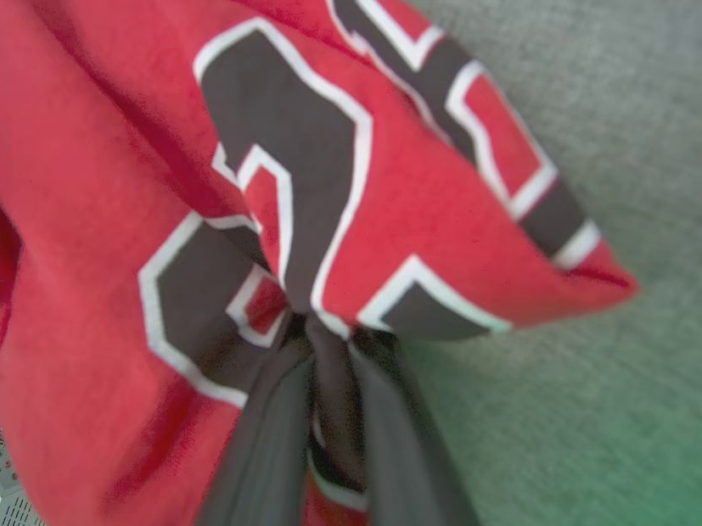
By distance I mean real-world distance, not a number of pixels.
Between the point at (694, 252) and the point at (529, 114), the distance is 34 mm.
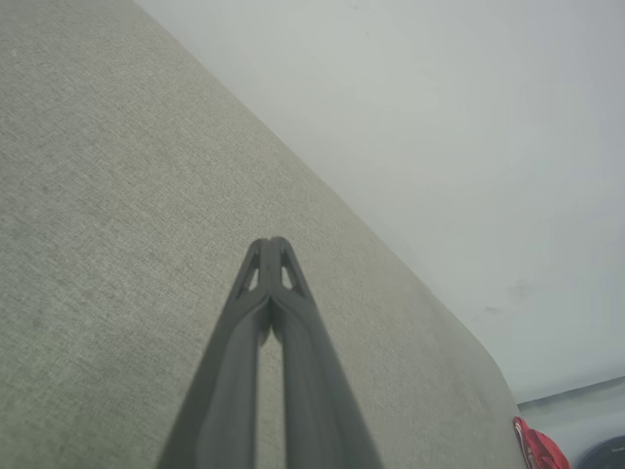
Between the point at (157, 126) and the point at (210, 152), the distance is 51 mm.
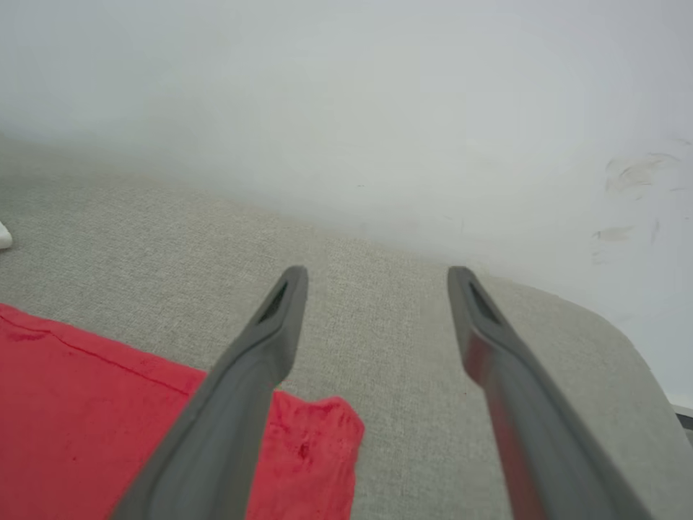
Between the point at (224, 444) and the plain white wall at (417, 108), the distance is 465 mm.
